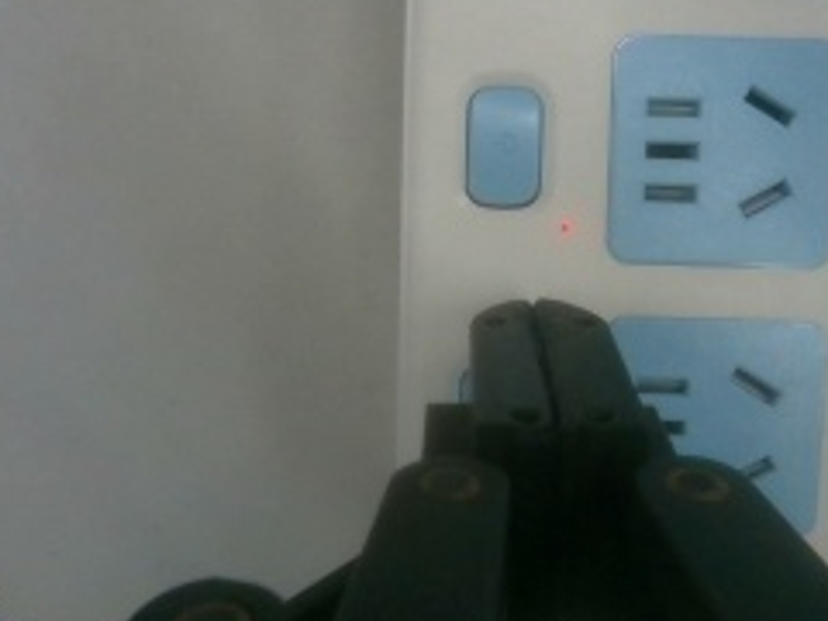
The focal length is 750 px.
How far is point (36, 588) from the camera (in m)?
0.150
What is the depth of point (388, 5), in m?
0.142
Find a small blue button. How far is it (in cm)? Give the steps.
Pixel: (505, 119)
Endpoints: (505, 87), (505, 208)
Size in the image = 208 - 87 = 121 px
True size ≈ 1.8 cm
Depth = focal length * true size / size in the image = 750 * 1.8 / 121 = 11.2 cm
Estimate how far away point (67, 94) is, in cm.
14.4
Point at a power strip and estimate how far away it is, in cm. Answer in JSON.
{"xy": [639, 36], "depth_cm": 11.1}
